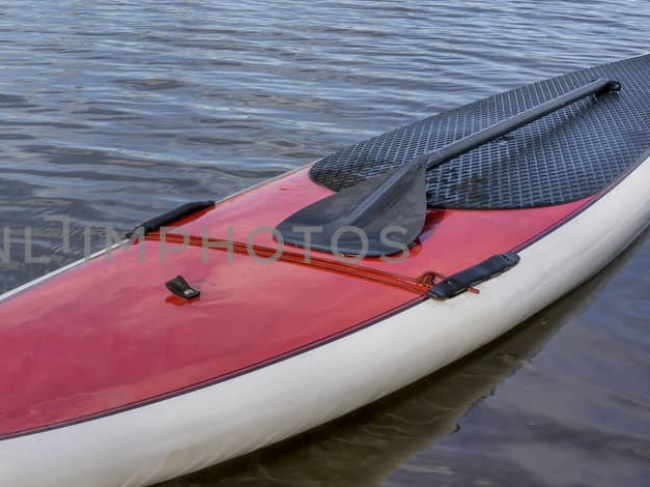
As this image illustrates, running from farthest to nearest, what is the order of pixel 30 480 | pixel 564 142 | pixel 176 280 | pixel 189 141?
pixel 189 141
pixel 564 142
pixel 176 280
pixel 30 480

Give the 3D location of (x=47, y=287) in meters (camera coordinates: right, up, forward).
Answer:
(-0.82, -0.13, 2.63)

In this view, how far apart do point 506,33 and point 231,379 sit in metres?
7.57

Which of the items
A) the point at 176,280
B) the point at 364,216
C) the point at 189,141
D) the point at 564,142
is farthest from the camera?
the point at 189,141

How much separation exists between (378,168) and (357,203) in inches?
22.0

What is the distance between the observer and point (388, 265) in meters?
2.94

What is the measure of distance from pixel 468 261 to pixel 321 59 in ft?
15.8

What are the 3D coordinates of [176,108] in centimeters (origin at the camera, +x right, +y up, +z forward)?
(-98, 89, 600)

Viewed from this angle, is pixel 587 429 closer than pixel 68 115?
Yes

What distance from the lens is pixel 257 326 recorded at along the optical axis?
2.54 meters

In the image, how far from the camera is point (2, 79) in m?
6.65

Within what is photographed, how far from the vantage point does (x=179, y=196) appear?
442 cm

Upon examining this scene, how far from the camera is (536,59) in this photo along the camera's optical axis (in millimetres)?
8056

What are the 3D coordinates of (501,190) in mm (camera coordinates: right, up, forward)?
(648, 203, 3651)

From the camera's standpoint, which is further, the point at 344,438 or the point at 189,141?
the point at 189,141

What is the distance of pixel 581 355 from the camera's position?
3.29 m

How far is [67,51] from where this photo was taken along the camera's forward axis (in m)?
7.74

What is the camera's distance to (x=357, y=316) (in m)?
2.71

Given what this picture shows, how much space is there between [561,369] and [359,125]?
2.88 m

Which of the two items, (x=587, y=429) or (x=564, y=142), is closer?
(x=587, y=429)

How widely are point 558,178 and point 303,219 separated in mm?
1267

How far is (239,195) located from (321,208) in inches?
17.2

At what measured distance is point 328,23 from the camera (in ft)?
30.8
